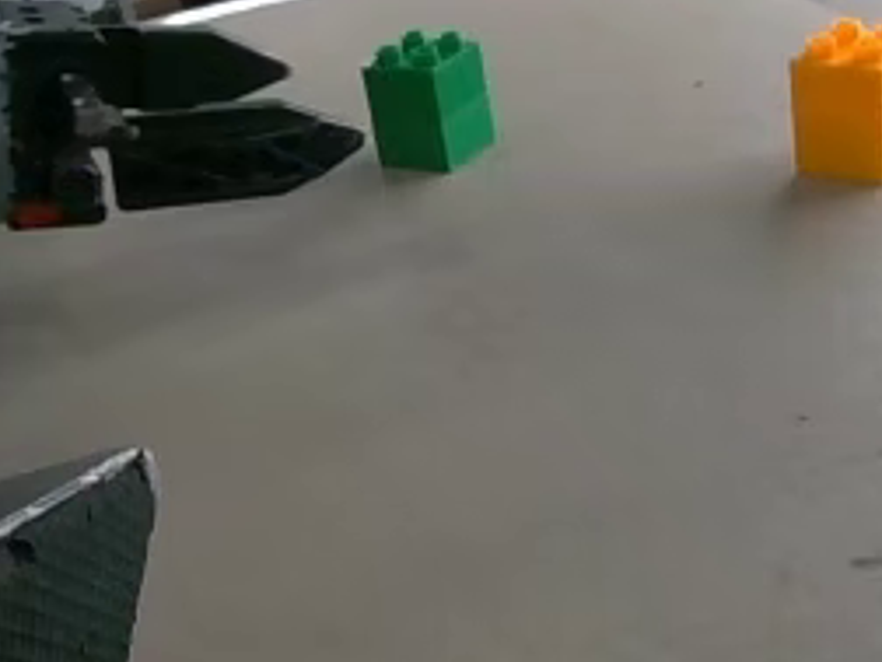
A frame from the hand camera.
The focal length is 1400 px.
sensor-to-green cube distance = 468 mm.
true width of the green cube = 40 mm.
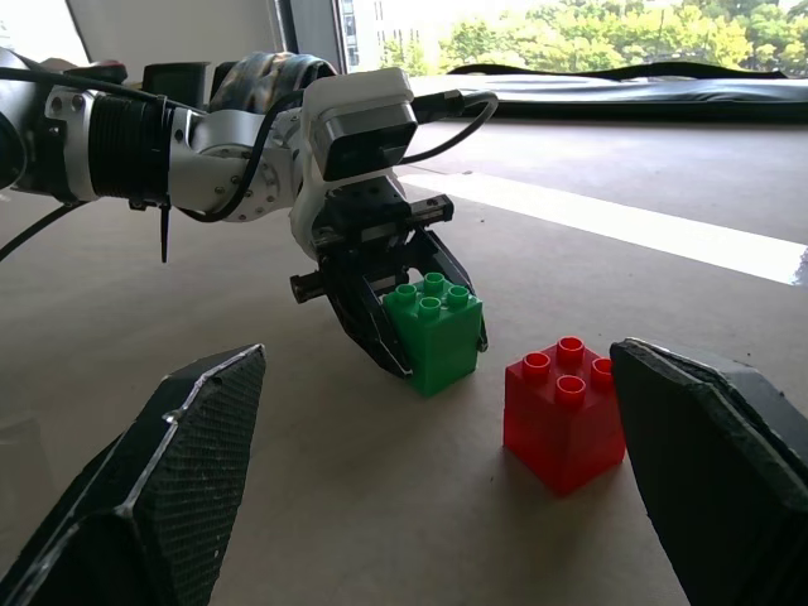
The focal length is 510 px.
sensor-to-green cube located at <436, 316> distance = 209 mm.
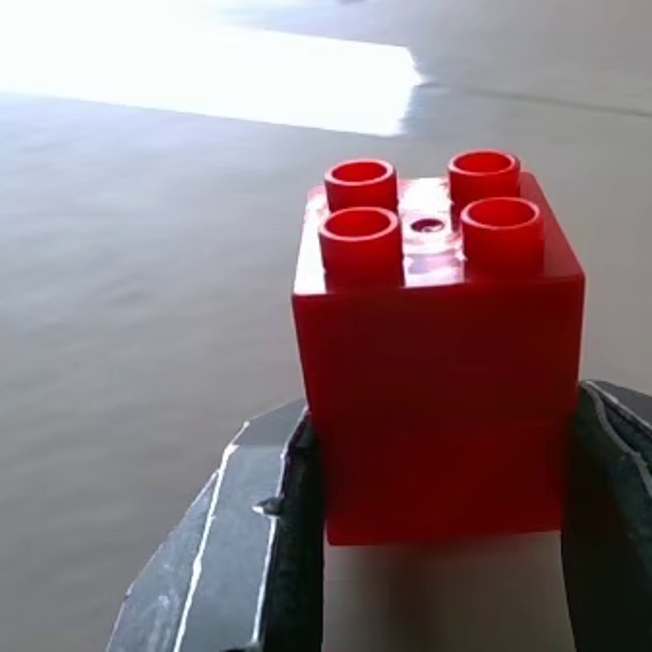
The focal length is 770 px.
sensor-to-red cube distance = 80 mm.
